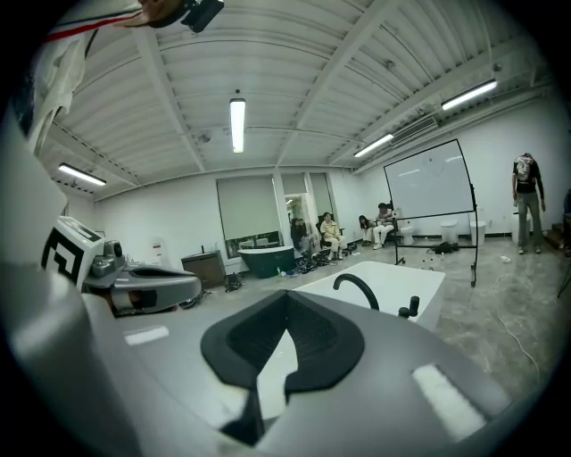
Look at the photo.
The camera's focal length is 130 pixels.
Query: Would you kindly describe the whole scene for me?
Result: The photo shows a bright room with white walls, a white beamed ceiling and long hanging lights. A white bathtub with a black faucet sits just beyond the grey and black gripper, and a dark green tub stands near the windows. Several people are sitting towards the back, while another person stands on the right beyond a whiteboard on a stand.
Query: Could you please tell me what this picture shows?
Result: It is a wide fisheye view of a large white room with bathtubs, a whiteboard on a stand and several people in the background, seen past a grey and black gripper.
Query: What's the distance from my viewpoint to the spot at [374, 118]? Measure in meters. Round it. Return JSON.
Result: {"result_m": 2.0}
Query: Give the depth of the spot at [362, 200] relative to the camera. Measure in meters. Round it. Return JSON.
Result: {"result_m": 4.3}
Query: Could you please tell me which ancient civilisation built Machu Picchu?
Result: Machu Picchu was built by the Inca civilisation.
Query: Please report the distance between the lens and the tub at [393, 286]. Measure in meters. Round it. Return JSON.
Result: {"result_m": 0.8}
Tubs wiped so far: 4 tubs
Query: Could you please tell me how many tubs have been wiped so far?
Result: So far, 4 tubs have been wiped.
